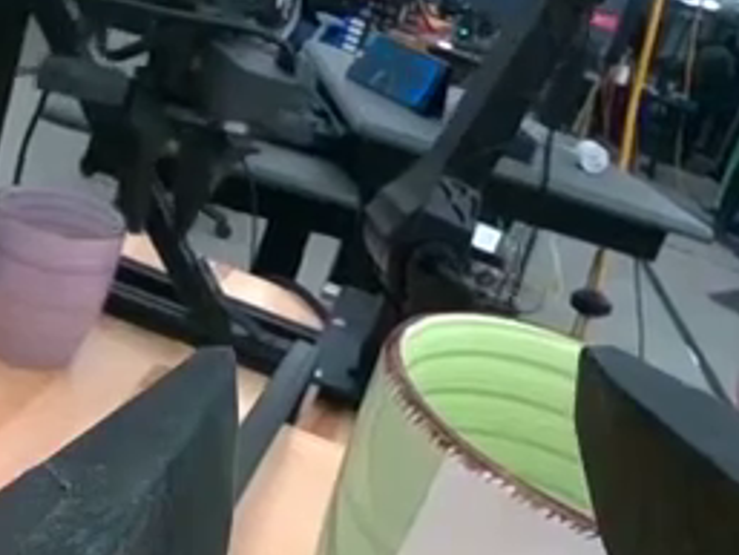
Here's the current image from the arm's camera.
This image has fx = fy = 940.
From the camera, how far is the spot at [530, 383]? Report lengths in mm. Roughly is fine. 220
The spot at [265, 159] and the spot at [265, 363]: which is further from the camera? spot at [265, 159]
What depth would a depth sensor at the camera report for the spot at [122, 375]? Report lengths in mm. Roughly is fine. 638
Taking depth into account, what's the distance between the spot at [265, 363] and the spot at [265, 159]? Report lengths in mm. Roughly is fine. 375
